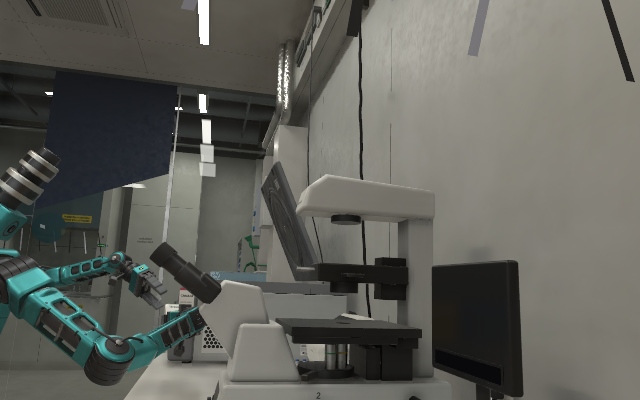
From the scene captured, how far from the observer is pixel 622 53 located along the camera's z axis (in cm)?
43.3

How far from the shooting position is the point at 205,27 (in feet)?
10.98

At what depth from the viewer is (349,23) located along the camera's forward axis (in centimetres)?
37.2
